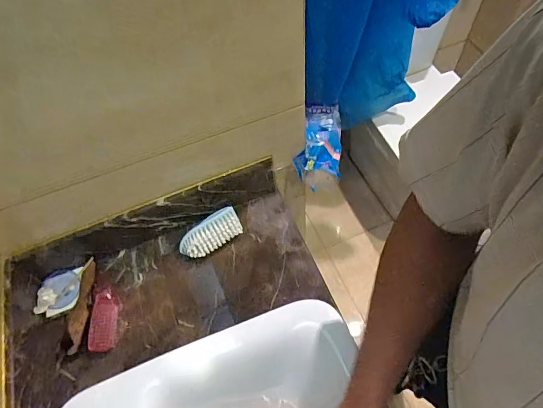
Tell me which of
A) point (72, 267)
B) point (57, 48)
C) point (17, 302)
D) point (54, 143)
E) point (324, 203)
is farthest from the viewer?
point (324, 203)

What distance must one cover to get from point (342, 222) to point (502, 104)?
1.310 meters

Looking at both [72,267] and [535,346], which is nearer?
[535,346]

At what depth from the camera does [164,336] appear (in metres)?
0.728

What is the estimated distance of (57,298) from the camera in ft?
2.508

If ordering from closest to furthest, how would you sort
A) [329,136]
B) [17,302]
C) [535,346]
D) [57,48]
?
[535,346] < [57,48] < [17,302] < [329,136]

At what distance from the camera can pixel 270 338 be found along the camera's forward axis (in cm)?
62.8

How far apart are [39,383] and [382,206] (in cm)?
124.1

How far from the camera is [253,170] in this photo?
78.5cm

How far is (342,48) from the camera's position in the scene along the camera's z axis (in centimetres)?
93.2

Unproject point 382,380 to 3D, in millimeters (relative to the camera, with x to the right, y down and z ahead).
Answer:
(123, 193, 439)

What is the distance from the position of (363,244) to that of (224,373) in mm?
1032

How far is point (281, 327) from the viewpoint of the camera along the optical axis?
2.060 ft

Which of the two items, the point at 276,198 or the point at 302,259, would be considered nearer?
the point at 302,259

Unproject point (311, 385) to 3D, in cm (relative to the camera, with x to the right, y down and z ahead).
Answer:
(6.2, 27.9, 61.7)

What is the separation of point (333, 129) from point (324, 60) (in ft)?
0.553

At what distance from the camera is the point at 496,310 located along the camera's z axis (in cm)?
28.0

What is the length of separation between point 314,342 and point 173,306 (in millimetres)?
290

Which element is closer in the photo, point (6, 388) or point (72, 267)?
point (6, 388)

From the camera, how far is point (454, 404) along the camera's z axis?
39.8 centimetres

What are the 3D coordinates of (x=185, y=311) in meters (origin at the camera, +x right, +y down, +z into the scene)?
(-0.162, 0.203, 0.750)

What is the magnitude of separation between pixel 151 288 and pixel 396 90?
0.886 meters

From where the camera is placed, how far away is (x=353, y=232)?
155.0 cm
